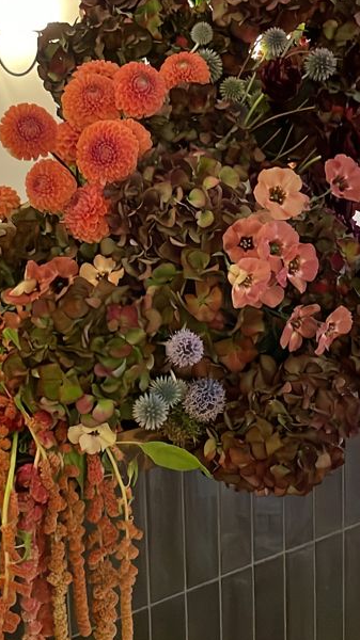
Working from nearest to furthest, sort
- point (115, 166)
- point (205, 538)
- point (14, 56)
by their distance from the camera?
point (115, 166)
point (205, 538)
point (14, 56)

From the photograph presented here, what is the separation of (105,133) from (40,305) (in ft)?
0.54

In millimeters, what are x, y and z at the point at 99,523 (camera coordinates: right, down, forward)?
(-81, 207, 1088)

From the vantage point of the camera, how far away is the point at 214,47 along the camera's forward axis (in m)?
1.11

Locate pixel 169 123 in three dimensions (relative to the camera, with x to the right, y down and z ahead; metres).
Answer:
(-0.01, -0.19, 1.01)

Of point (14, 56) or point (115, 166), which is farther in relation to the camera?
point (14, 56)

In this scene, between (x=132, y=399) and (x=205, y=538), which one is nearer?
(x=132, y=399)

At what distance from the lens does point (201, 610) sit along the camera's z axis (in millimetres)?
1430

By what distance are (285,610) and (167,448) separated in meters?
0.64

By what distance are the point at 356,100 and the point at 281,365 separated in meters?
0.29

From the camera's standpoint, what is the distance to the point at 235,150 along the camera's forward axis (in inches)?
39.7

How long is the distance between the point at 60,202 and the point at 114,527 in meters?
0.38

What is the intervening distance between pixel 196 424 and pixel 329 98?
361 mm

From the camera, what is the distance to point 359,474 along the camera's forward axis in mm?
1568

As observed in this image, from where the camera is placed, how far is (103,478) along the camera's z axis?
108cm

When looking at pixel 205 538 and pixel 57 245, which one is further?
pixel 205 538

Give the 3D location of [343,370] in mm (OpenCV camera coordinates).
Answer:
(151, 47, 986)

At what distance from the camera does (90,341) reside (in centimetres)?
96

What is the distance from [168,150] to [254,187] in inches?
3.7

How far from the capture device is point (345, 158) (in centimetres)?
104

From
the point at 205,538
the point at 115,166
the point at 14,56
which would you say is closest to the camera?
the point at 115,166

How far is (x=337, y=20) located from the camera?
1062 mm

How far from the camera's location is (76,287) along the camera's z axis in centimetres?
97
